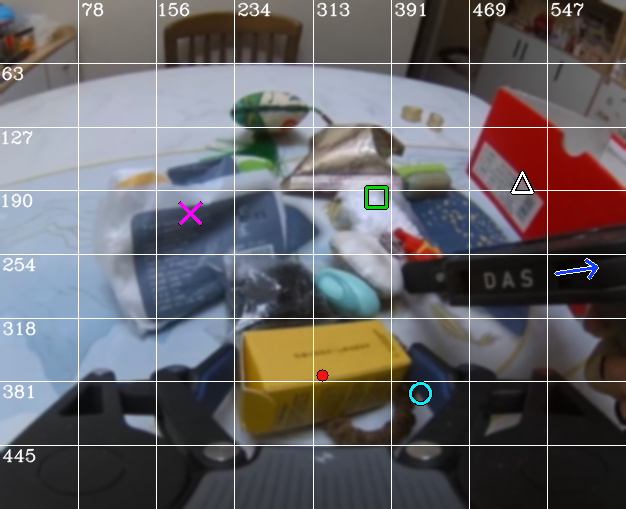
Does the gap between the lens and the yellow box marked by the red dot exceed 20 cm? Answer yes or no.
No
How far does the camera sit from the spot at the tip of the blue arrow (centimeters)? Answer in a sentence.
The distance between the lens and the spot at the tip of the blue arrow is 8.2 cm.
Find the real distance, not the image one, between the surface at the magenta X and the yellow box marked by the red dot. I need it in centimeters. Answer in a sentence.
Taking depth into account, the surface at the magenta X and the yellow box marked by the red dot are 10.7 cm apart.
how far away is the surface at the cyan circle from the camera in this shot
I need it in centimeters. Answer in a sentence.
The distance between the camera and the surface at the cyan circle comes out to 12.4 cm.
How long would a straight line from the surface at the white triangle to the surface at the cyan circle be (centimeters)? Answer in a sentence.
A straight line from the surface at the white triangle to the surface at the cyan circle would be 24.9 cm long.
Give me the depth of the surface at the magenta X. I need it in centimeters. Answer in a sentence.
From the viewpoint of this photo, the surface at the magenta X is 17.1 cm away.
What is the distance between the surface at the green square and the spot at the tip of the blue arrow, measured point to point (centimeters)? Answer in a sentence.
The actual distance between the surface at the green square and the spot at the tip of the blue arrow is close to 17.8 cm.
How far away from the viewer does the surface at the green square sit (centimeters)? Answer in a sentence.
From where the picture was taken, the surface at the green square is about 24.9 cm away.
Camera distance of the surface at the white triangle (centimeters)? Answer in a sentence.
Along the camera's viewing axis, the surface at the white triangle is 27.6 cm out.
